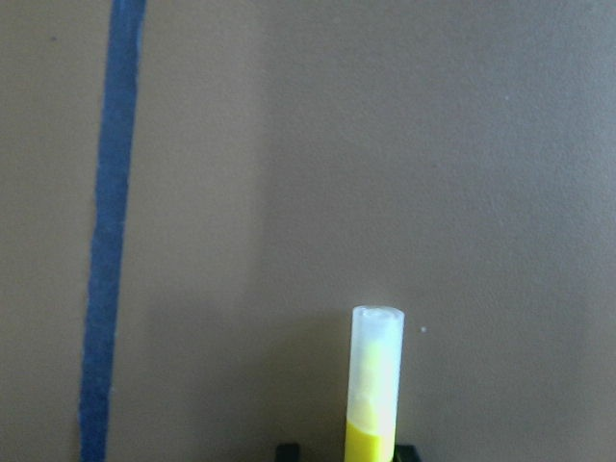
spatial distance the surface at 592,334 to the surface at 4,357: 19.2 cm.
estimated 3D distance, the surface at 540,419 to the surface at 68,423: 15.7 cm.
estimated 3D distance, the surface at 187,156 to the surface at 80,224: 4.0 cm.
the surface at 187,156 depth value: 13.7 cm.
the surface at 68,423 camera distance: 14.7 cm.
